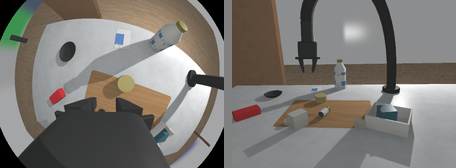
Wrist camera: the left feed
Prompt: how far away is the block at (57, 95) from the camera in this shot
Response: around 253 millimetres

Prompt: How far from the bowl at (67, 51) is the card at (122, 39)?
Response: around 227 millimetres

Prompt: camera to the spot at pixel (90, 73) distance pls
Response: around 263 millimetres

